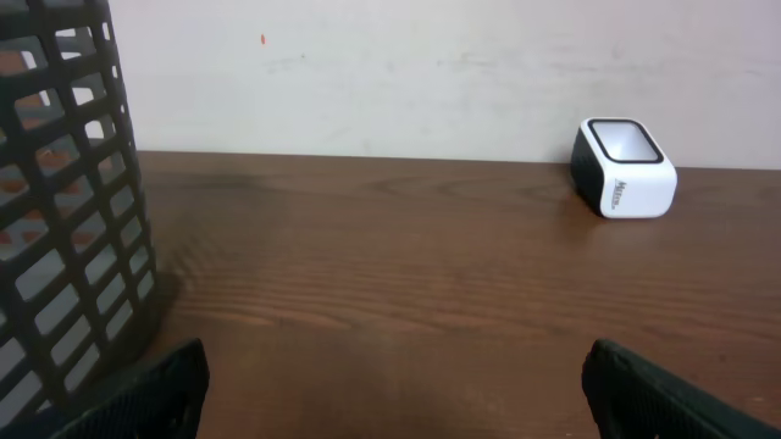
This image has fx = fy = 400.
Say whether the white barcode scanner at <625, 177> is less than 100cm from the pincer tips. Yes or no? yes
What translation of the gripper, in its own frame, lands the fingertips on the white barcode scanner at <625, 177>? right: 26.6cm, down: 8.3cm, forward: 35.3cm
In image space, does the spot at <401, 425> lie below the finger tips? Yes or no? yes
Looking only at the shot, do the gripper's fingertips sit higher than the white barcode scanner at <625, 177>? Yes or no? no
